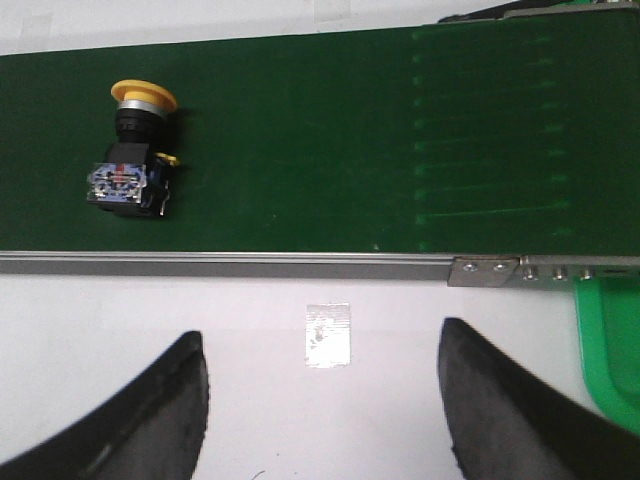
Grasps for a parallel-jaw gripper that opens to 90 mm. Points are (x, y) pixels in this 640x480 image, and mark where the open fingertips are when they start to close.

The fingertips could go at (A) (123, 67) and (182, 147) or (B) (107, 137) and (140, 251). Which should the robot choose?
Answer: B

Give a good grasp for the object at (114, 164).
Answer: [[122, 225], [188, 99]]

